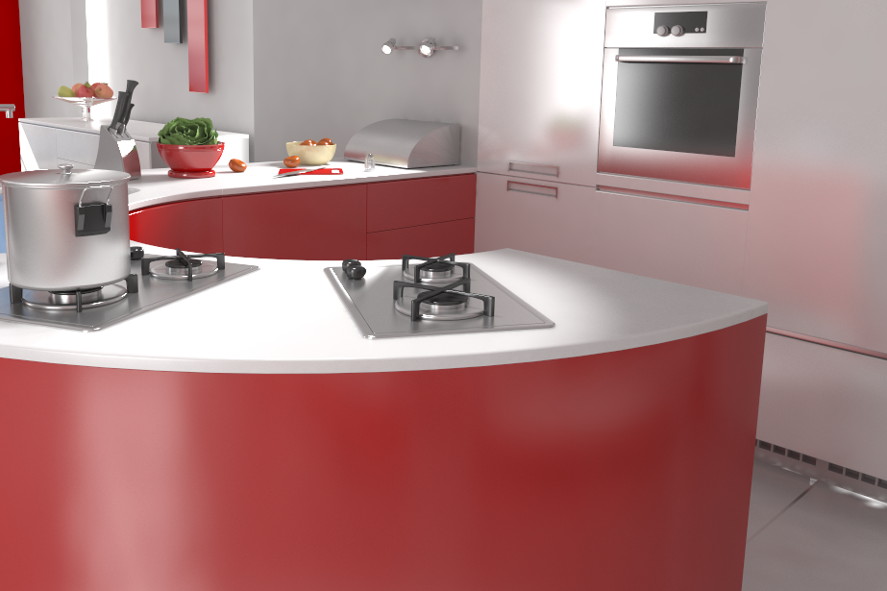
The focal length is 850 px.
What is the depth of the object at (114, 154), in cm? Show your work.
Edges: (101, 124), (139, 177)
True span ≈ 21.7 cm
Span in pixels = √((139 - 101)² + (177 - 124)²) = 65 px
Depth = focal length × true span / span in pixels = 850 × 21.7 / 65 = 283.8 cm
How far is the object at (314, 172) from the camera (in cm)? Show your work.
Edges: (278, 174), (342, 170)
True span ≈ 24.5 cm
Span in pixels = √((342 - 278)² + (174 - 170)²) = 64 px
Depth = focal length × true span / span in pixels = 850 × 24.5 / 64 = 325.4 cm
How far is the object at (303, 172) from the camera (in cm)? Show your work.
Edges: (278, 173), (331, 171)
True span ≈ 19.7 cm
Span in pixels = √((331 - 278)² + (173 - 171)²) = 53 px
Depth = focal length × true span / span in pixels = 850 × 19.7 / 53 = 315.9 cm
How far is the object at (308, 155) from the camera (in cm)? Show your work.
Edges: (286, 148), (335, 152)
True span ≈ 20.1 cm
Span in pixels = √((335 - 286)² + (152 - 148)²) = 49 px
Depth = focal length × true span / span in pixels = 850 × 20.1 / 49 = 348.7 cm
